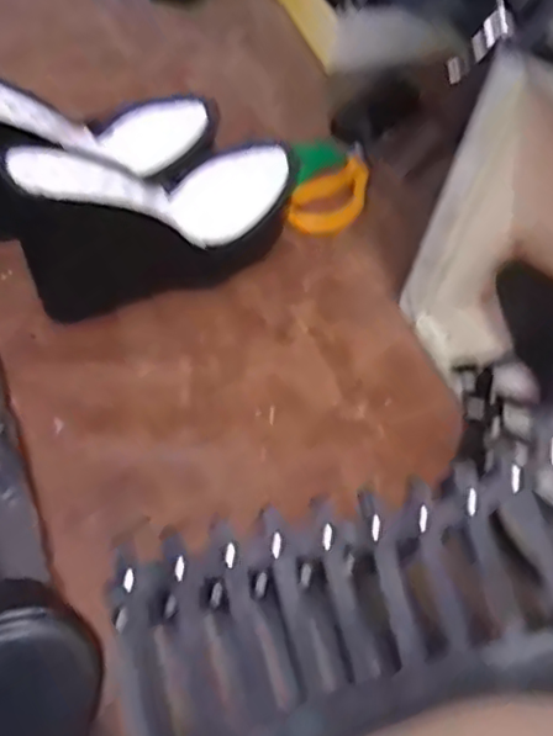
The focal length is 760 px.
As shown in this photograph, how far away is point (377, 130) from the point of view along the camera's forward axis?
69.9cm

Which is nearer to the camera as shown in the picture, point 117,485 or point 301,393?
point 117,485

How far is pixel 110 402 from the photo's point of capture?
502mm

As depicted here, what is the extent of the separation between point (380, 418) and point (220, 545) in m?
0.172

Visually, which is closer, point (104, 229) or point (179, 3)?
point (104, 229)

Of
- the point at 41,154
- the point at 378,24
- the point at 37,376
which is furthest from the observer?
the point at 378,24

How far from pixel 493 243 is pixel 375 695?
302 mm

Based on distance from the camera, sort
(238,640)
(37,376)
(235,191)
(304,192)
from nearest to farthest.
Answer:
(238,640)
(37,376)
(235,191)
(304,192)

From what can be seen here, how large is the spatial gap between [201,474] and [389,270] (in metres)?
0.253

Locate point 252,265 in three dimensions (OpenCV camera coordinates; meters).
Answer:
(-0.019, -0.081, 0.591)

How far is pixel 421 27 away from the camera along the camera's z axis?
758 mm

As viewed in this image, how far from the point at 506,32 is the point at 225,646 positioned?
1.057ft

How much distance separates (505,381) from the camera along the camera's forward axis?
54.8 cm

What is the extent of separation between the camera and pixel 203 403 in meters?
0.513

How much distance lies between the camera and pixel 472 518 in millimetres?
421

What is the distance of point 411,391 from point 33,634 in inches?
12.94

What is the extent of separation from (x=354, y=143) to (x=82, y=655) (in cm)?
53.0

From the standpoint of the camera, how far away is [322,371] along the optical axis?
540mm

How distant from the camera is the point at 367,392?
0.540 meters

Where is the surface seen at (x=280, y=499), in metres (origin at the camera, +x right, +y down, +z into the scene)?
(0.002, 0.083, 0.488)

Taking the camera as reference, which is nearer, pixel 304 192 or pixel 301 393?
pixel 301 393

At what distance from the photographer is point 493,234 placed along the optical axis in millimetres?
524

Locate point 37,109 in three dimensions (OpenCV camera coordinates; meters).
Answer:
(-0.177, -0.192, 0.544)
